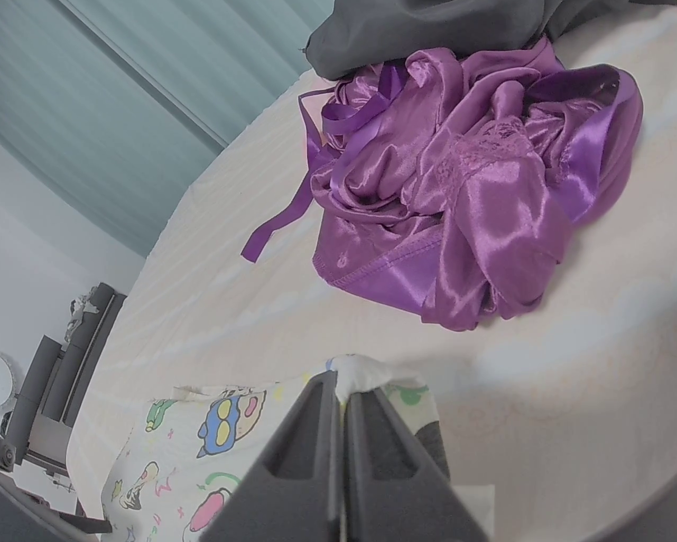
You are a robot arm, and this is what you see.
Ranking the point at (x=195, y=324) and the point at (x=383, y=289) by depth, the farther comes out as the point at (x=195, y=324).
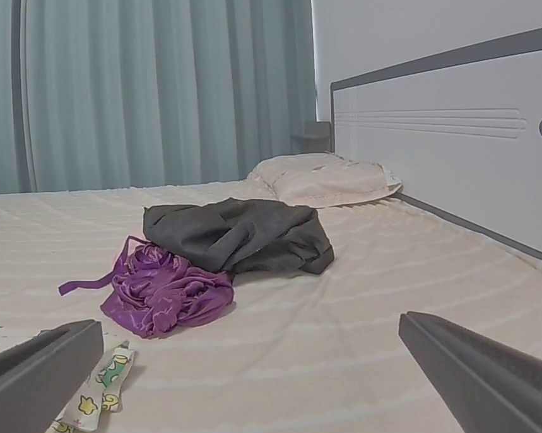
Ranking the point at (x=116, y=211) and the point at (x=15, y=71) by depth, the farther comes out as the point at (x=15, y=71).
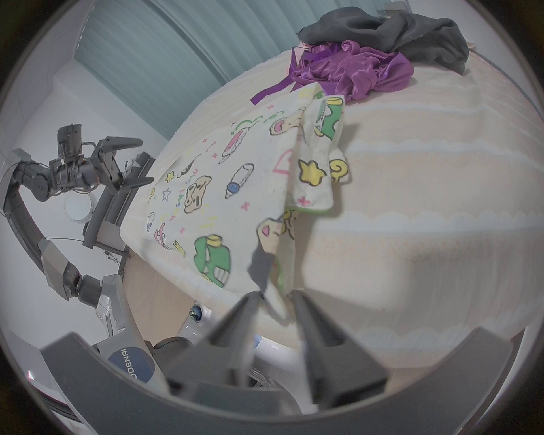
Ranking the point at (x=240, y=104) and the point at (x=297, y=206) by depth, the farther comes out as the point at (x=240, y=104).
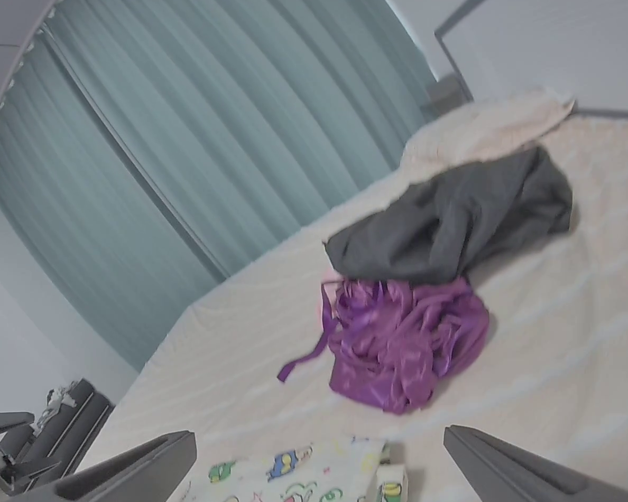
Ranking the point at (x=402, y=383) and the point at (x=377, y=186) by depth, the farther comes out as the point at (x=377, y=186).
